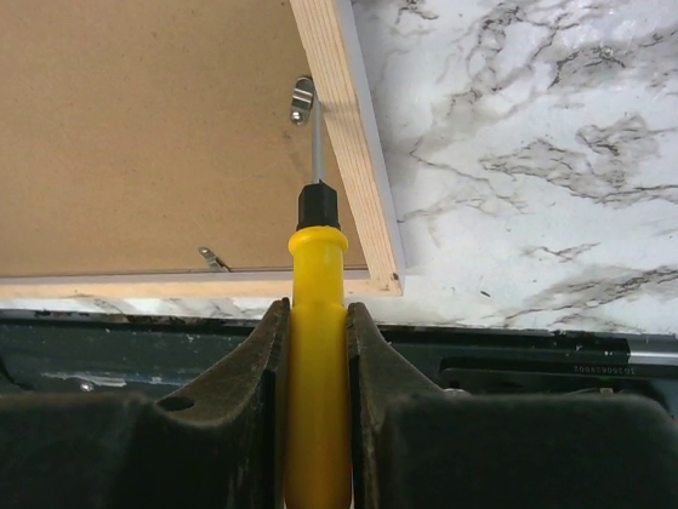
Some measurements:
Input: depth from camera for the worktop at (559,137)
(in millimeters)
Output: 200 mm
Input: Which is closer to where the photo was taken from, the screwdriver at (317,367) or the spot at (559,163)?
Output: The screwdriver at (317,367)
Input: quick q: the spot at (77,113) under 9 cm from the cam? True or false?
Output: False
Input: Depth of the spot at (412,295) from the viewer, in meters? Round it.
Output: 0.28 m
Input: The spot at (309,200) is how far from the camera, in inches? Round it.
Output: 6 in
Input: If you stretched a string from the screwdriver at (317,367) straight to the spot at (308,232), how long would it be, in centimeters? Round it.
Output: 4 cm
